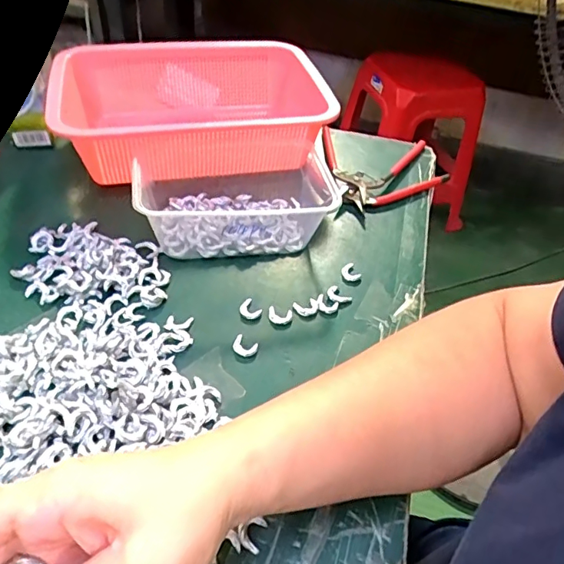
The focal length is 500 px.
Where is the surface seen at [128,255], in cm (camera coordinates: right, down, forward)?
(-12.5, -2.2, 40.4)

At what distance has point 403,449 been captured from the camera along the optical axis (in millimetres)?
254

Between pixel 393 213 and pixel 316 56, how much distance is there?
154.2cm

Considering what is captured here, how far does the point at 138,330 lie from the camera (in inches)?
14.04

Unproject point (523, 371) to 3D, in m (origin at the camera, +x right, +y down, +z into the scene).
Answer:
(0.133, 0.049, 0.273)

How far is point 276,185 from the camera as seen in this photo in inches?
19.23

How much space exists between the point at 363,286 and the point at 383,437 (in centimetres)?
17.7

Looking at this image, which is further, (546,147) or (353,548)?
(546,147)

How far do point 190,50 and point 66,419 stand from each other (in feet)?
1.365

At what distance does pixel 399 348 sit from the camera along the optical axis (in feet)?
0.948

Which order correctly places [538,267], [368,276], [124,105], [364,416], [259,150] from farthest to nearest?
[538,267] → [124,105] → [259,150] → [368,276] → [364,416]

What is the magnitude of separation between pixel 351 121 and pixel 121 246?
3.982ft

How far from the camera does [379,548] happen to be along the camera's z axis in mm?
271

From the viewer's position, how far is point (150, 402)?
312mm

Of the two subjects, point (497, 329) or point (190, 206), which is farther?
point (190, 206)

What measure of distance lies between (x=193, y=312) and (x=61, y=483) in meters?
0.196

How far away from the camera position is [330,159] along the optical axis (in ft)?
1.693

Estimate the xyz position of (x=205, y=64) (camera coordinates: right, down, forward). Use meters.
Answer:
(-0.085, -0.243, 0.552)

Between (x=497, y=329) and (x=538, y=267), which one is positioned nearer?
(x=497, y=329)

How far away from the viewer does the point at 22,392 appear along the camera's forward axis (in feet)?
1.029

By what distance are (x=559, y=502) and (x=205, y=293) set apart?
27.3 centimetres

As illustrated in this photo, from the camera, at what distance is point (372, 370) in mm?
275

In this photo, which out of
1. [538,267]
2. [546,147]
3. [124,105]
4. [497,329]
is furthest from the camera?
[546,147]
